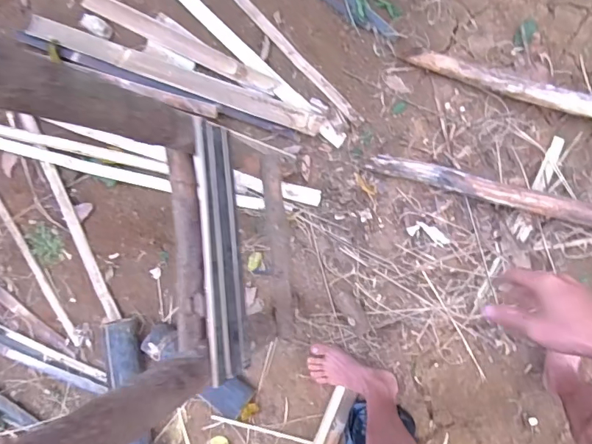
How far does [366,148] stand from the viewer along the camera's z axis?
3.966ft

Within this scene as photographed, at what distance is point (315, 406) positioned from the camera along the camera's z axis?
1258mm

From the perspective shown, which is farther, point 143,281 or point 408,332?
point 143,281

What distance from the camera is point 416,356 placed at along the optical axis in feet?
3.92

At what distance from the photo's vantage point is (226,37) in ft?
4.21

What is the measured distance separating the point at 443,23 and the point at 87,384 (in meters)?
1.43

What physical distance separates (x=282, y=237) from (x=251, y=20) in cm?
68.2

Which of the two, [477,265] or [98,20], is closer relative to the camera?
[477,265]

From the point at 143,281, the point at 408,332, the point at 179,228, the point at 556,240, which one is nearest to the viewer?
the point at 179,228

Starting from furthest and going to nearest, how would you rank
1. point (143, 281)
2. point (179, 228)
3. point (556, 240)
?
1. point (143, 281)
2. point (556, 240)
3. point (179, 228)

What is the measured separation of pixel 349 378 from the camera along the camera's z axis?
46.40 inches

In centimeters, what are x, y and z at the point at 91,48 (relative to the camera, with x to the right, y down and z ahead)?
(-59.0, -50.5, 135.3)

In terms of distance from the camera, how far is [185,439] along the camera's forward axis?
53.01 inches

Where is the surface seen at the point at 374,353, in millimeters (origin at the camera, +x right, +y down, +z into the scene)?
(208, 340, 1212)

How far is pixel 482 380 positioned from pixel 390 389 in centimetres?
23.3

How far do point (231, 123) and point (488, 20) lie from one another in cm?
73.6

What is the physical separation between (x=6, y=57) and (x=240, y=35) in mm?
982

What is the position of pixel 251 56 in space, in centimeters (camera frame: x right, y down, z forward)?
(-12.4, -46.4, 127.2)

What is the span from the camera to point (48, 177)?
4.587 feet

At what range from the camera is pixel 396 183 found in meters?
1.18

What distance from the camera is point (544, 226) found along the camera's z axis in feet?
3.60

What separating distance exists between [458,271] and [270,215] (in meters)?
0.52

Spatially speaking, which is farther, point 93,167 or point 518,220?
point 93,167
